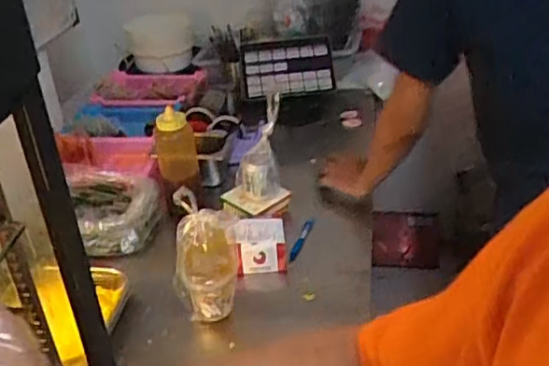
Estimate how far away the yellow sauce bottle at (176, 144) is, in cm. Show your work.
Opposite edges: (169, 105), (180, 182)
True size across the line of sight ~ 16.3 cm
Apparent size = sqrt((180 - 169)**2 + (182 - 105)**2) = 78 px
Focal length ~ 630 px
Distance = focal length * true size / apparent size = 630 * 16.3 / 78 = 131.7 cm
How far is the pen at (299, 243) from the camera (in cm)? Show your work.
Opposite edges: (312, 218), (289, 262)
True size across the line of sight ~ 9.8 cm
Apparent size = sqrt((312 - 289)**2 + (262 - 218)**2) = 50 px
Distance = focal length * true size / apparent size = 630 * 9.8 / 50 = 123.5 cm
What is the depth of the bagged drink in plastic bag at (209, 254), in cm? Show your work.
Opposite edges: (190, 189), (192, 320)
True size across the line of sight ~ 21.5 cm
Apparent size = sqrt((192 - 190)**2 + (320 - 189)**2) = 131 px
Distance = focal length * true size / apparent size = 630 * 21.5 / 131 = 103.4 cm
